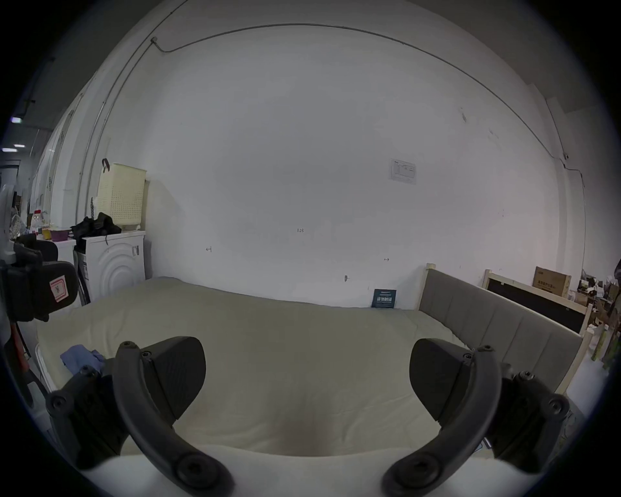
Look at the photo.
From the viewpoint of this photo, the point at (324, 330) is 0.849 metres away.
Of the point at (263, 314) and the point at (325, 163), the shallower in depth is the point at (263, 314).
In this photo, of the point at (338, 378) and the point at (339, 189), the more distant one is the point at (339, 189).
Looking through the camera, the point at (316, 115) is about 1.085 metres away.
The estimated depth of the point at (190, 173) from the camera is 1.129 metres.
